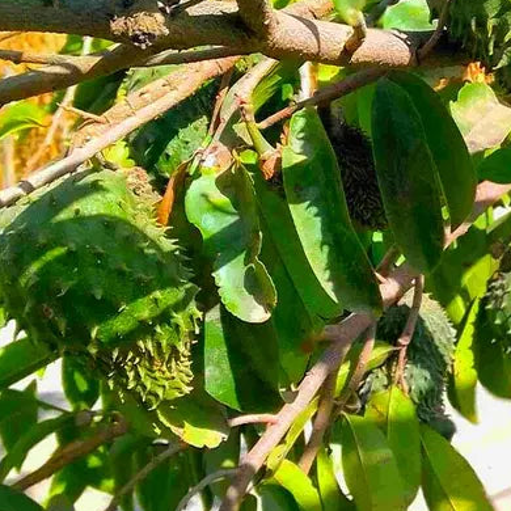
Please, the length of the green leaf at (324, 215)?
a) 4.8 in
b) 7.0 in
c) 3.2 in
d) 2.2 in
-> a
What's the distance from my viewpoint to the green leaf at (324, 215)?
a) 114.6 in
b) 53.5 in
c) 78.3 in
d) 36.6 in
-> d
